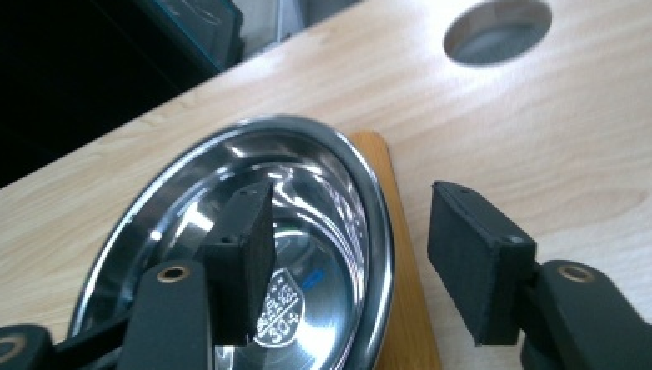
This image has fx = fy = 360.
What's the depth of the mat near x=404, y=320 in this frame?
The mat near x=404, y=320 lies at roughly 0.130 m from the camera.
Measure how far the mat near x=404, y=320 and the spot at x=336, y=82 are from each other.
The mat near x=404, y=320 and the spot at x=336, y=82 are 0.148 m apart.
Which has the larger depth value, the bowl near x=220, y=177 or the spot at x=150, y=49?
Of the bowl near x=220, y=177 and the spot at x=150, y=49, the one farther from the camera is the spot at x=150, y=49.
